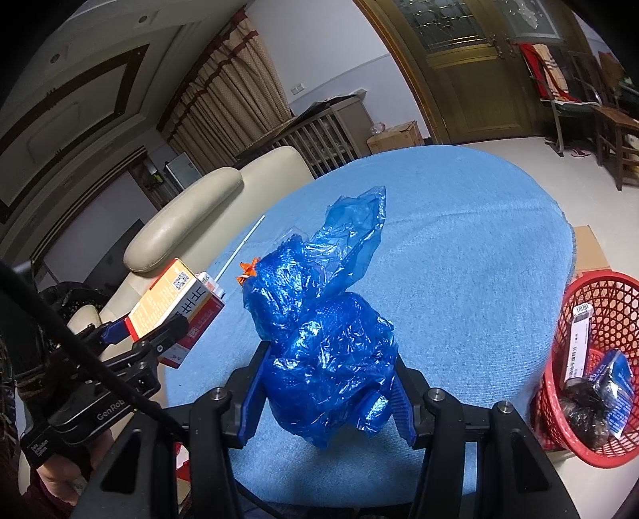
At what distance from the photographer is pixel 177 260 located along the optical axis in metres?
0.193

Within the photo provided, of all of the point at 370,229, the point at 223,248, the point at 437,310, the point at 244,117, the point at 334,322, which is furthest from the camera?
the point at 244,117

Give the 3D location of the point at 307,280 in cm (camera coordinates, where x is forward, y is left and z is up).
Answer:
(11.7, 0.8, 0.0)

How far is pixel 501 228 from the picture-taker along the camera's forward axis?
247 millimetres

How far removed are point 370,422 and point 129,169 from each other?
5.036 meters

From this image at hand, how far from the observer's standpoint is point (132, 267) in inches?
24.05

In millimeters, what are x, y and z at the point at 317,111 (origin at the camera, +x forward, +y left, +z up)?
(1796, 52, 1498)

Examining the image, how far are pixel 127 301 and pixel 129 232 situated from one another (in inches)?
149.22

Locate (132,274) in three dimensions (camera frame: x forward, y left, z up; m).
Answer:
(0.626, 0.625, 0.020)

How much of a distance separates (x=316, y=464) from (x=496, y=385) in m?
0.165

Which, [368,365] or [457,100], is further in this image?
[457,100]

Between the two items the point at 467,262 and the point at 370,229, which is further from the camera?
the point at 467,262

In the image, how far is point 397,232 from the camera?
14.00 inches

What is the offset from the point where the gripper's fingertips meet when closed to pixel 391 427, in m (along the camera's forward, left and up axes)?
(0.039, -0.055, -0.083)

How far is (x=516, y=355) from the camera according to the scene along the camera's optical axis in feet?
0.485

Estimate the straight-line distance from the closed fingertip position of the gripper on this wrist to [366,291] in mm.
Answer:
184

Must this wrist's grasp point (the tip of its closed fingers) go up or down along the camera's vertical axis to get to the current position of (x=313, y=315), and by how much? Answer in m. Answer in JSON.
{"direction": "up", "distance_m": 0.021}

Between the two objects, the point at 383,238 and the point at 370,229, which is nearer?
the point at 370,229

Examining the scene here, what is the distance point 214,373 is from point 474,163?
2.023 feet

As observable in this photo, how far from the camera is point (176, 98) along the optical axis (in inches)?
105.03

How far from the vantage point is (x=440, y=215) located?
13.03 inches

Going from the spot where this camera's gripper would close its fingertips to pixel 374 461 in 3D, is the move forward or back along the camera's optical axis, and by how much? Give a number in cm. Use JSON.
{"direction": "forward", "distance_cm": 2.4}

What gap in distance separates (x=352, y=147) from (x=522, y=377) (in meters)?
2.234

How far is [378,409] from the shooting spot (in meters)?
0.095

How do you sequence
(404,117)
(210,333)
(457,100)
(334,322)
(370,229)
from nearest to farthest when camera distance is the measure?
(334,322) → (370,229) → (210,333) → (457,100) → (404,117)

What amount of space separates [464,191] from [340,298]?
361 millimetres

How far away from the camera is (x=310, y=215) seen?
1.949 ft
